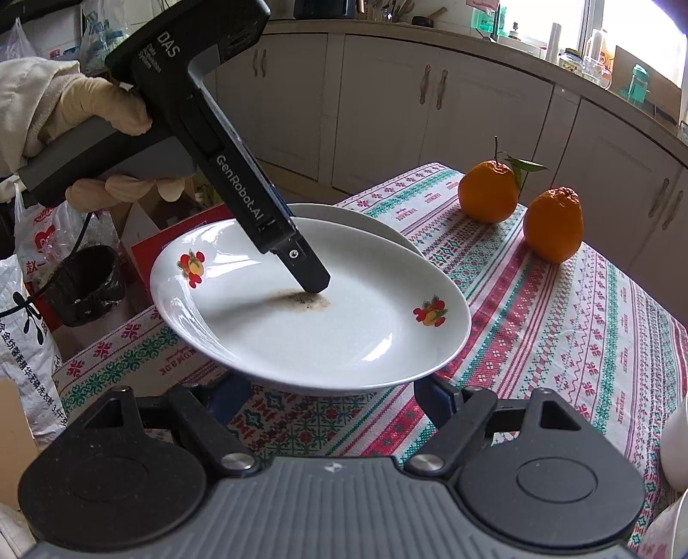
Between the spot at (376,173) and the spot at (65,206), which is nearer the lens?
the spot at (65,206)
distance from camera to the spot at (281,66)? No need to be exact. Spell it out.
one thousand one hundred twenty-four millimetres
depth from camera for the spot at (362,270)
No need to be exact. Spell it out.
one hundred ninety-seven millimetres
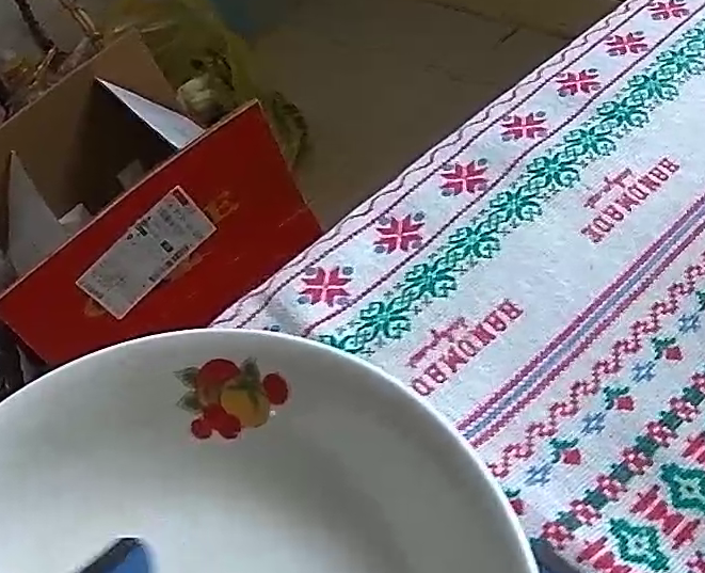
distance from camera to the spot at (516,6)? No need to be exact. Spell it out.
one thousand two hundred sixty-six millimetres
depth from camera for the spot at (197,86)
No need to be exact. Spell it out.
one thousand one hundred thirty-three millimetres
